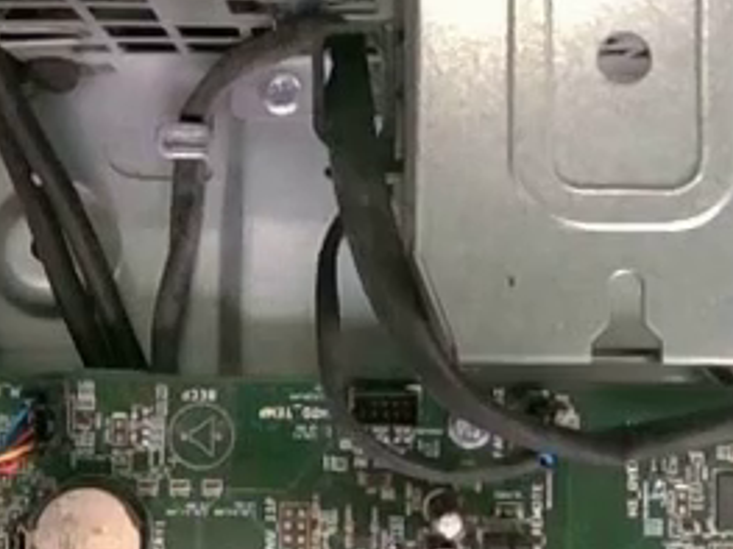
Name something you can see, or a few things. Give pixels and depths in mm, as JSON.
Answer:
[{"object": "metal drive cage", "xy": [625, 12], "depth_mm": 130}, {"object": "coin battery", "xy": [87, 530], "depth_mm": 203}]

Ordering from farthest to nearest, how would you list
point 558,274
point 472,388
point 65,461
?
point 65,461 > point 472,388 > point 558,274

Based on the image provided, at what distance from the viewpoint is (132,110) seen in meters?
0.226

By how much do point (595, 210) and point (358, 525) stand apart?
4.00 inches

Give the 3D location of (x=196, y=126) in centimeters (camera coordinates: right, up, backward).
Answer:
(-3.4, 3.0, -22.0)

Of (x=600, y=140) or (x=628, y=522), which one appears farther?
(x=628, y=522)

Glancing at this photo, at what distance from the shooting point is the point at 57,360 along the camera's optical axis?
0.226 m

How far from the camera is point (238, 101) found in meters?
0.221

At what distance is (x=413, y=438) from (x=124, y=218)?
74 millimetres

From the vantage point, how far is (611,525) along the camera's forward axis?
21.2cm

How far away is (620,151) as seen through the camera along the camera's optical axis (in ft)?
0.425

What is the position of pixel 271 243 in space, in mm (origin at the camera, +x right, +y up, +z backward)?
(-19, 6, -224)

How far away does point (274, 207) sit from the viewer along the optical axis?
0.736 feet

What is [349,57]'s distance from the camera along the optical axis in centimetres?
15.0

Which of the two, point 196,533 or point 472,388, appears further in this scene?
point 196,533

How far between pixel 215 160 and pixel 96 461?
6.4cm

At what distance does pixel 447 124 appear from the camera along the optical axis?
0.423 feet
